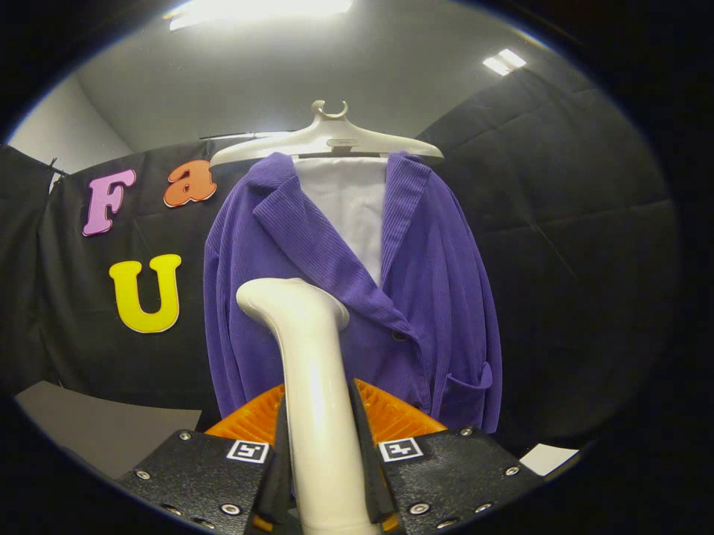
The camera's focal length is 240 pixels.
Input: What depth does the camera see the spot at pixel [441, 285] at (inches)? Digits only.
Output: 11.2
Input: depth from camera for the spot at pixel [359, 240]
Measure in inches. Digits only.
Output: 11.4
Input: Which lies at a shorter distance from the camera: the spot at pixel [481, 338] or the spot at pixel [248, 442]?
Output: spot at pixel [248, 442]
